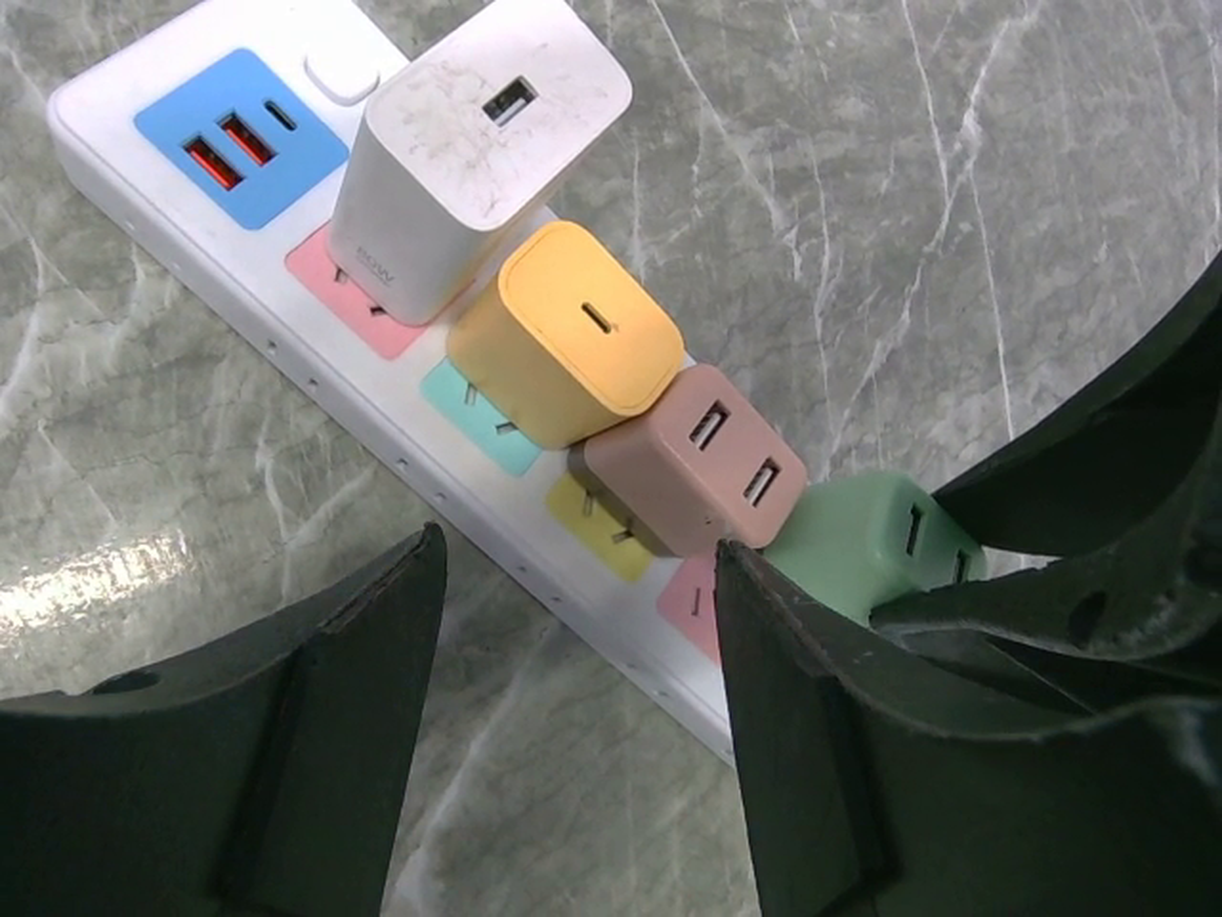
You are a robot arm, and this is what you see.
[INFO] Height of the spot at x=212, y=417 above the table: 0 millimeters
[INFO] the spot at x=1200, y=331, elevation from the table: 157 millimeters
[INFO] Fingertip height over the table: 71 millimeters
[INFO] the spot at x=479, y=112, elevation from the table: 85 millimeters
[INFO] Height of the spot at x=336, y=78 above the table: 32 millimeters
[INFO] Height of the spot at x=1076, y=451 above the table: 128 millimeters
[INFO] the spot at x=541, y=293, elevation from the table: 72 millimeters
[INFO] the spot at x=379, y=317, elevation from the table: 31 millimeters
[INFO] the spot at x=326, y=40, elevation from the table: 31 millimeters
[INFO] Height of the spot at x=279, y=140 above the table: 30 millimeters
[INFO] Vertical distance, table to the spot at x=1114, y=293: 0 millimeters
